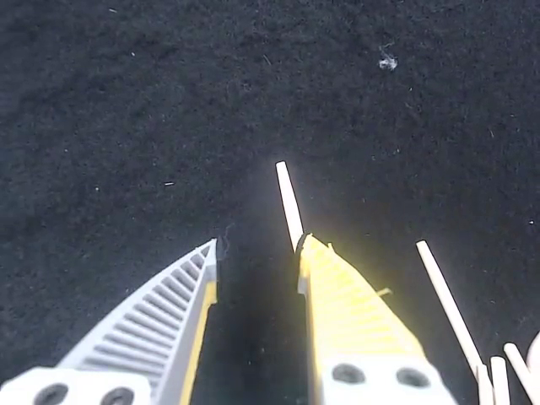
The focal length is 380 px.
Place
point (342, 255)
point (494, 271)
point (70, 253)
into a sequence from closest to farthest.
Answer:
point (70, 253), point (342, 255), point (494, 271)

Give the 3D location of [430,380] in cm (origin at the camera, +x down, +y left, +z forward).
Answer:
(3.6, -3.3, 7.6)

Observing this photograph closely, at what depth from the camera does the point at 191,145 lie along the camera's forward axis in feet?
0.498

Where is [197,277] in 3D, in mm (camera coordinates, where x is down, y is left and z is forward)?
(23, 18, 111)

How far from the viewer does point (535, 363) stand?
0.598 feet

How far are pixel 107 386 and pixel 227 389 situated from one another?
0.087 m

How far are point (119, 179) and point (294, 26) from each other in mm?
99

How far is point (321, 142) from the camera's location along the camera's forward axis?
0.548 ft

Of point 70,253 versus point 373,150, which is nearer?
point 70,253

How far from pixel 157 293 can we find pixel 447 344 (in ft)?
0.450

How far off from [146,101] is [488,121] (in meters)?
0.165

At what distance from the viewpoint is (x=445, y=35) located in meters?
0.193

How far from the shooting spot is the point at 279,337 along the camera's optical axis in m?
0.152

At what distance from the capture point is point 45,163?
13.8cm

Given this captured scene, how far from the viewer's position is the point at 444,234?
0.586ft

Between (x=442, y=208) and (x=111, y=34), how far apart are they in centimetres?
16.1

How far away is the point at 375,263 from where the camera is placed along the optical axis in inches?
6.57

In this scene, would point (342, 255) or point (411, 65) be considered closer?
point (342, 255)

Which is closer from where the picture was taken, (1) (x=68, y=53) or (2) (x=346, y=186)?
(1) (x=68, y=53)

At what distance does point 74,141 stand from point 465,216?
173 mm

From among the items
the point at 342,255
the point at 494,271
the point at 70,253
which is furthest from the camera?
the point at 494,271

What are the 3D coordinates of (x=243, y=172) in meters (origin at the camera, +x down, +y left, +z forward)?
(-0.010, 0.007, 0.156)

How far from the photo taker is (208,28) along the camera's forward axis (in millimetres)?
158
